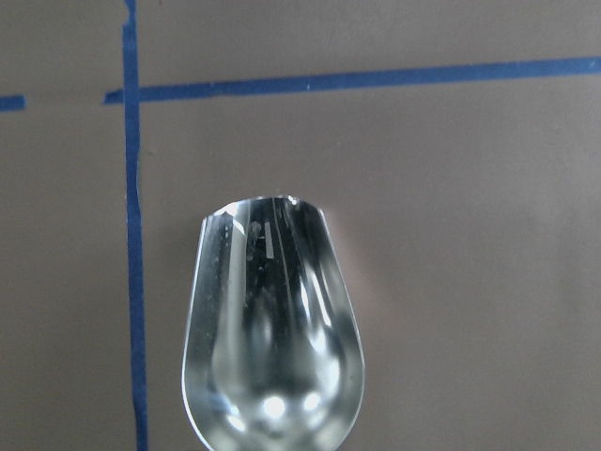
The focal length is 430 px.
> Distance of the spot at [577, 54] from camera < 200 mm? (Y/N)
N.
> Estimate the distance between the camera and the spot at [504, 313]. A rough figure will do.
264 mm.
> what depth is the spot at [100, 216] at
A rough figure will do.
281 mm.
> If I'm looking through this camera, how far away is the spot at [372, 96]? A rough figure will do.
269 mm.
> So how far is the spot at [556, 436] from the spot at [100, 216]? A rough figure will do.
315 mm.
> What's the distance to the spot at [297, 375] from the camera position? A rough figure will do.
267 mm.
> Please tell me the depth of the spot at [556, 436] as seen from the camera. A rough figure will do.
262 mm.
